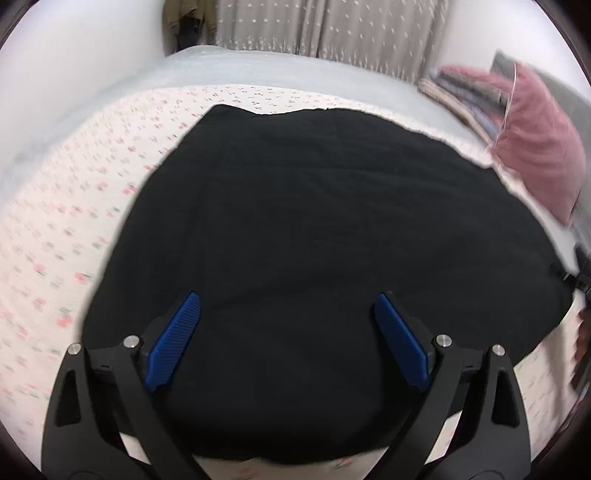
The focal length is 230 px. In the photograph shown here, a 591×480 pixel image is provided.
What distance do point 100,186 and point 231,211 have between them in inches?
8.14

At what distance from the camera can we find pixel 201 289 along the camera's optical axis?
0.390 ft

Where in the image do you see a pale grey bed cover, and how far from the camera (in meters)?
(258, 72), 0.622 meters

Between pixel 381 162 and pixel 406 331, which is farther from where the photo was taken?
pixel 381 162

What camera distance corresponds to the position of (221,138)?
8.78 inches

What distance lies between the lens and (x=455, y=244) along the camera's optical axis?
14.8cm

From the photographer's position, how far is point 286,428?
2.92 inches

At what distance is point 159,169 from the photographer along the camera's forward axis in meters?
0.185

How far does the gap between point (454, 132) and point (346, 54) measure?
161.8cm

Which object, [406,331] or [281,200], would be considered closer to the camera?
[406,331]

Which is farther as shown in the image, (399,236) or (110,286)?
(399,236)

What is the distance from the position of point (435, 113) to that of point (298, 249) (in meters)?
1.013

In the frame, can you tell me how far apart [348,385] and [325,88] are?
0.721m

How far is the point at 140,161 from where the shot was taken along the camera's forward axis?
24.1cm

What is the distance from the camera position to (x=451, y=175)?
0.212m

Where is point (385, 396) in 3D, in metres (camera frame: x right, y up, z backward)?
(0.049, -0.080, -0.084)

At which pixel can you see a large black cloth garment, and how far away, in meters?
(317, 229), 0.149 meters

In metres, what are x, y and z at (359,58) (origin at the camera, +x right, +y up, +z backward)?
(0.688, 1.701, -1.571)

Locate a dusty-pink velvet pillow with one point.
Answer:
(539, 147)

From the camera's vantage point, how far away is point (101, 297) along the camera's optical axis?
0.103 meters
